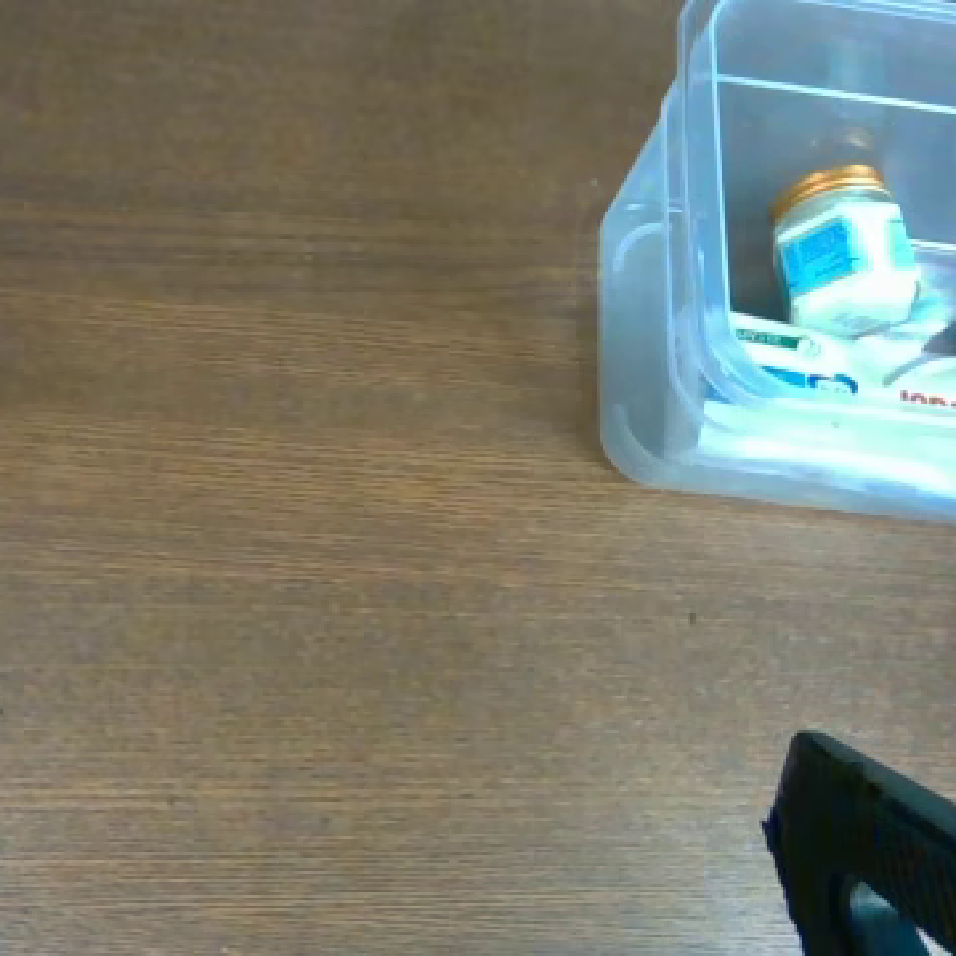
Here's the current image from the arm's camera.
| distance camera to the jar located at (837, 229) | 11.4 in |
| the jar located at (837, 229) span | 2.3 in |
